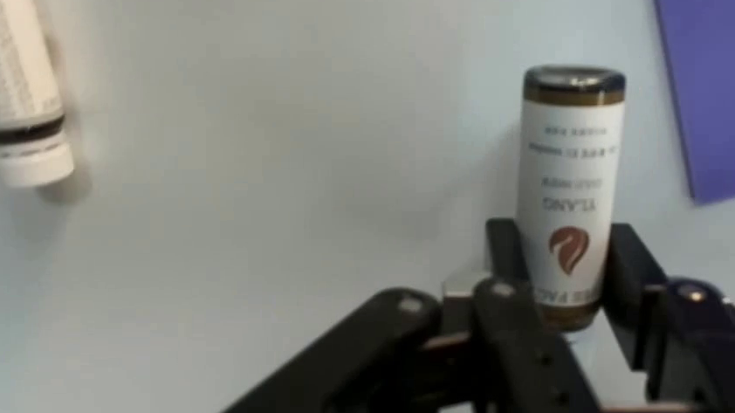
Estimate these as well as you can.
Operator: dist the point at column 120, row 179 to the desk at pixel column 259, row 295? Round it.
Robot: 0.06 metres or so.
Operator: From where this photo was taken, how far away is the desk at pixel column 259, row 295? Round it.
Robot: It's about 0.23 metres away.
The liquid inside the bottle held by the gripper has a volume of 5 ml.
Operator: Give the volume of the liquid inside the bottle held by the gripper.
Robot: The volume of the liquid is 5 ml.
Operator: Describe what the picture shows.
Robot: A black gripper holds a small brown bottle with a white label upside down above a pale surface, with part of another white-capped container at the upper left and a purple item at the upper right.
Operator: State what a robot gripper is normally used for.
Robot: It is normally used for grasping and holding objects so they can be moved.
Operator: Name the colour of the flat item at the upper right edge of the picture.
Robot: It is purple.
